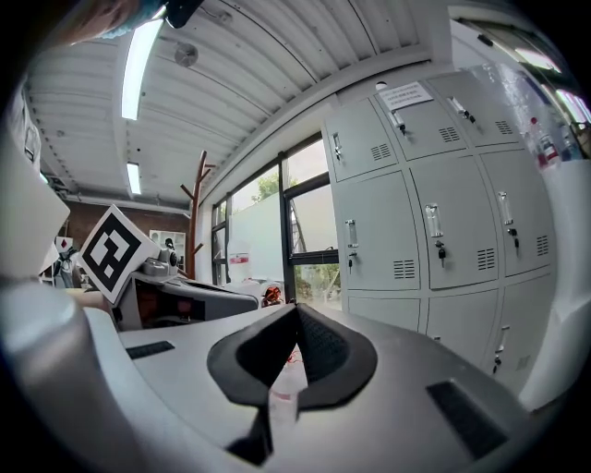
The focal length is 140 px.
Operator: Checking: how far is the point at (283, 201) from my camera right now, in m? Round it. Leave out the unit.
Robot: 1.72
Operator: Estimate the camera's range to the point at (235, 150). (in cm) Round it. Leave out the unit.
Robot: 200
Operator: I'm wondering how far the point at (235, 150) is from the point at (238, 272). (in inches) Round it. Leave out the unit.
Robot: 77
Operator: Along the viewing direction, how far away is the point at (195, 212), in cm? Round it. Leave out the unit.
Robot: 60
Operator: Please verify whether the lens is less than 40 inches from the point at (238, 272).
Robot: no
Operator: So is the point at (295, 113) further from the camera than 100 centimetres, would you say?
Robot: yes
